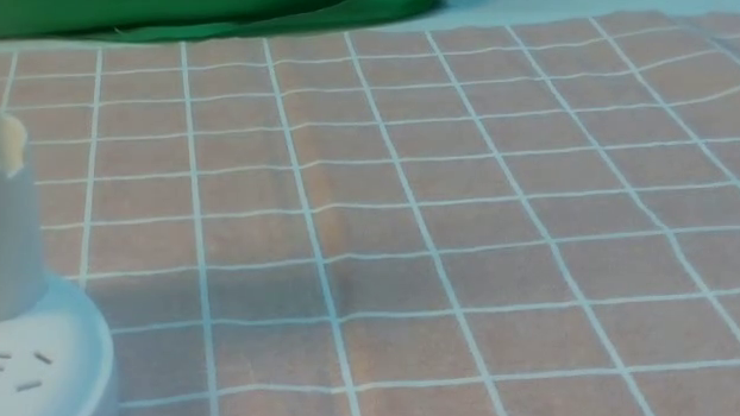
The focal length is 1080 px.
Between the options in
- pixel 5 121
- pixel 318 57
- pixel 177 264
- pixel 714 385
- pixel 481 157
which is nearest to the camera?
pixel 5 121

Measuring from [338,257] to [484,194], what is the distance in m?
0.080

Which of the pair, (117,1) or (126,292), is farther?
(117,1)

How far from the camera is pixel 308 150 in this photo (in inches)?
19.91

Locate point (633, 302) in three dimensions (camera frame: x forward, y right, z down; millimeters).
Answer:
(416, 98, 36)

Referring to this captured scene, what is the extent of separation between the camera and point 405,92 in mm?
560

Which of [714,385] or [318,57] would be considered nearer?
[714,385]

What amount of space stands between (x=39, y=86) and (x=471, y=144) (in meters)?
0.226

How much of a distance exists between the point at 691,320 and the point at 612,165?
4.40 inches

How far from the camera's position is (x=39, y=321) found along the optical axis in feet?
1.120

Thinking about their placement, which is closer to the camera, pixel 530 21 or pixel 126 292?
pixel 126 292

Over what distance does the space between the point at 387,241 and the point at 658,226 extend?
4.44 inches

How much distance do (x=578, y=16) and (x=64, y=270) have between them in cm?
36.2

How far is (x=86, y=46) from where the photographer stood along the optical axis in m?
0.597

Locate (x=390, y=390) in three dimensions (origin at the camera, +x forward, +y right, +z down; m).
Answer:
(0.368, 0.007, 0.062)

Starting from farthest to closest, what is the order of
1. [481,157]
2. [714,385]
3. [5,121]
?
[481,157] → [714,385] → [5,121]

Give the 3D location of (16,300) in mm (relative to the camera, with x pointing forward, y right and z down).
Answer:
(340, -114, 30)

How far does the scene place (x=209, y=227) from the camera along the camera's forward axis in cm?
44.8

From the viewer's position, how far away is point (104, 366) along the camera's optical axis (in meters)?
0.330

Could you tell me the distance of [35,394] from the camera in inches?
12.30

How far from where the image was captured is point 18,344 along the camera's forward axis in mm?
331

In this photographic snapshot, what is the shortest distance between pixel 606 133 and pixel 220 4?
0.750 feet

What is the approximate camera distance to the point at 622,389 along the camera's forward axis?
1.224 ft
